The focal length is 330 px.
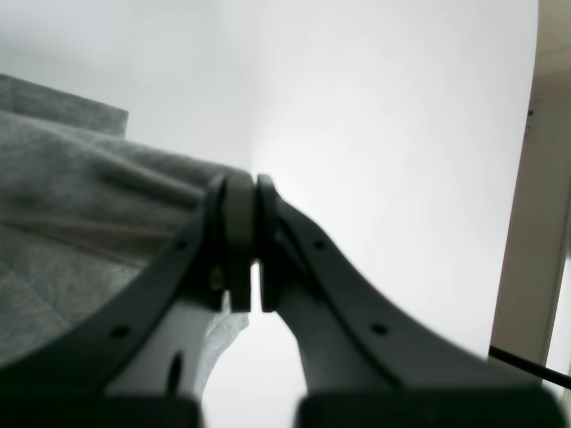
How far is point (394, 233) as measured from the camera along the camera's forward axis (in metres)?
0.331

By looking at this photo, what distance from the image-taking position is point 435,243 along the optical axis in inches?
14.36

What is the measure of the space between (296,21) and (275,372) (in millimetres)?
284

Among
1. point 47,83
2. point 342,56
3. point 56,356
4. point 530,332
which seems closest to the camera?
point 56,356

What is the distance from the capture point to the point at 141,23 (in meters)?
0.196

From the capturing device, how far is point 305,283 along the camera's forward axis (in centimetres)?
8.0

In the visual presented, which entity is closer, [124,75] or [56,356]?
[56,356]

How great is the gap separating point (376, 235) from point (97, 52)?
26.7 centimetres

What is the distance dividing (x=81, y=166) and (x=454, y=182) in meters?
0.358

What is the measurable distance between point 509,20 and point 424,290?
0.319 m

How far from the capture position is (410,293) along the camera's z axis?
35.2cm

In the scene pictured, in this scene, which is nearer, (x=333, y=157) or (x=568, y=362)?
(x=333, y=157)

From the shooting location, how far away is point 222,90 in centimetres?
22.8

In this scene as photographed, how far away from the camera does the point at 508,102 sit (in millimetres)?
408

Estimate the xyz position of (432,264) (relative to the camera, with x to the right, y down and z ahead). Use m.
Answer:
(0.154, 0.054, 0.365)

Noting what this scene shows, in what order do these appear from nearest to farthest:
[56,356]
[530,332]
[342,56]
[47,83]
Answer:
[56,356] < [47,83] < [342,56] < [530,332]

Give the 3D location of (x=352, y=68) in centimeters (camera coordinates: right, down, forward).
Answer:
(5.6, -12.4, 28.4)

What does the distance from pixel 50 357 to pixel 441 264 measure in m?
0.386

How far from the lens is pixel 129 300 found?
0.206ft

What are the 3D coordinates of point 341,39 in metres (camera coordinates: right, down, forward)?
(0.046, -0.145, 0.276)

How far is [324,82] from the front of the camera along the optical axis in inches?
10.69

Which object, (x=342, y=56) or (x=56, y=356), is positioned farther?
(x=342, y=56)

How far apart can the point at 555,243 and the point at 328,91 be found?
1427mm
